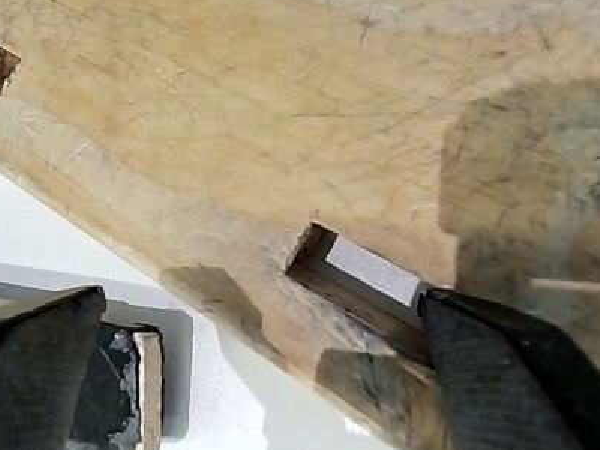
<question>0.06m — is point column 483, row 273 closer than that to the camera?</question>
<answer>No.</answer>
<question>What's the straight distance from point column 491, row 216 over to point column 447, row 159? In meters, please.</question>
<answer>0.015m.</answer>
<question>Kindly provide the distance between point column 483, row 273 and point column 354, row 221. In meters, please.</question>
<answer>0.029m.</answer>
<question>How far does point column 429, row 74 lie from the point of view of this shot? In meters, please.</question>
<answer>0.107m.</answer>
